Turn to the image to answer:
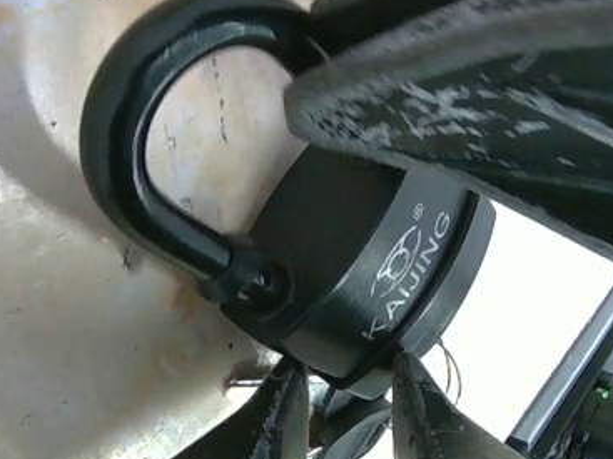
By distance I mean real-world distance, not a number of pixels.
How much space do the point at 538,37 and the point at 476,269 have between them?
0.086 metres

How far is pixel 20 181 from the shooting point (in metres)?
0.096

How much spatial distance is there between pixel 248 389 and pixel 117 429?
0.035 meters

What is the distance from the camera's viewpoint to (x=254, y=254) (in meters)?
0.115

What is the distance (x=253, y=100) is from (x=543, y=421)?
32.0cm

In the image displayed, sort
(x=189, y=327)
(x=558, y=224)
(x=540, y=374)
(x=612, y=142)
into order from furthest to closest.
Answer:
(x=540, y=374) → (x=189, y=327) → (x=558, y=224) → (x=612, y=142)

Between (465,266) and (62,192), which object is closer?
(62,192)

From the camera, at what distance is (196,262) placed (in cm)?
10.6

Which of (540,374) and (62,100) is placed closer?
(62,100)

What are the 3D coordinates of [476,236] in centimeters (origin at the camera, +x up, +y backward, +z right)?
(-0.2, -14.2, 3.7)

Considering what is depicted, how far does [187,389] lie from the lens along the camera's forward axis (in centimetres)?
13.4

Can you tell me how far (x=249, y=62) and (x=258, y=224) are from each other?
0.032 m

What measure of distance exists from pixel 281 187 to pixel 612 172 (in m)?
0.068

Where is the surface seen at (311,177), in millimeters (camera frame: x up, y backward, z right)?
(10, -134, 1)

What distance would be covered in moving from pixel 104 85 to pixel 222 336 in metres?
0.068

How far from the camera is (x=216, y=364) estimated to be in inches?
5.45

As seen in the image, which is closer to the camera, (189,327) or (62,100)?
(62,100)

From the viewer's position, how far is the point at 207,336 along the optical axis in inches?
5.29

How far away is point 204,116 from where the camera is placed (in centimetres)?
11.9

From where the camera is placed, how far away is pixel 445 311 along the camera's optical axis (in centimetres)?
14.0

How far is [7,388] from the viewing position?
0.103 metres

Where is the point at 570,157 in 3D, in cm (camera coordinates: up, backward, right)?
(1.0, -8.7, 3.6)

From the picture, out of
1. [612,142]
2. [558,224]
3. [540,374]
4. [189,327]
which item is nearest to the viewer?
[612,142]
